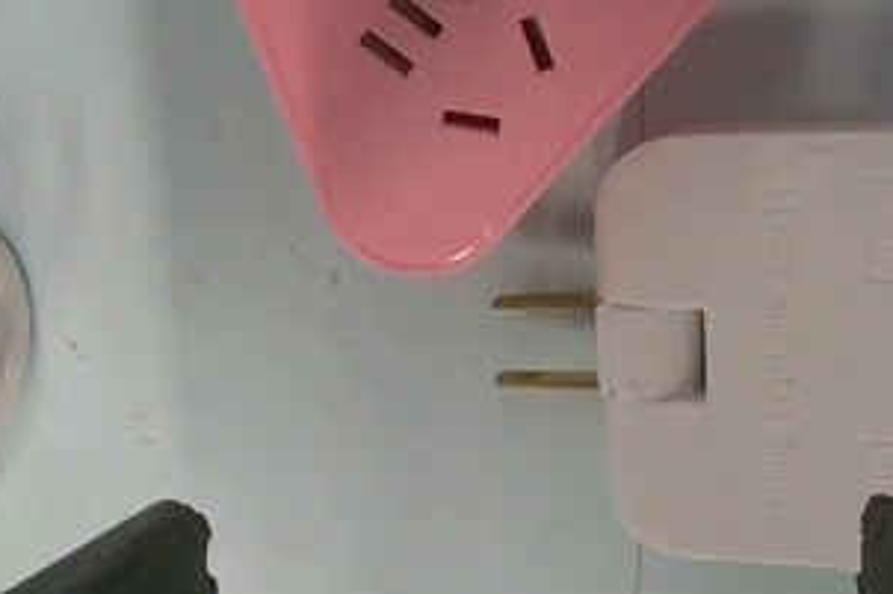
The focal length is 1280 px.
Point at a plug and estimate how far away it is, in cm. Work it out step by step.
Pixel: (790, 243)
Edges: (745, 131), (745, 560)
Span in the image = 560 - 131 = 429 px
Real span ≈ 6.4 cm
Depth = focal length · real span / span in the image = 1280 · 6.4 / 429 = 19.1 cm
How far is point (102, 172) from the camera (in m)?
0.22
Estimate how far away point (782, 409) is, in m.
0.18
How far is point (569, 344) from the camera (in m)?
0.21
